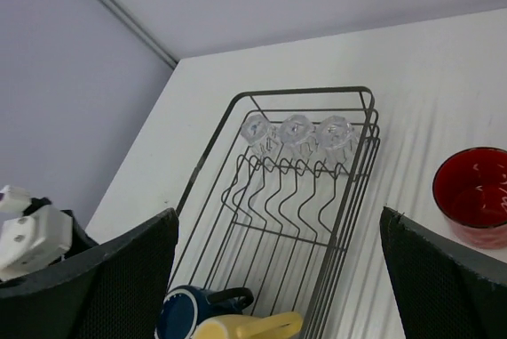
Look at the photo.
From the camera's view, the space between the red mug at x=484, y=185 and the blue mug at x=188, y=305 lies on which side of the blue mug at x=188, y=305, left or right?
Right
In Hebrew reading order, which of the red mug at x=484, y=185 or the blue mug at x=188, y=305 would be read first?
The red mug
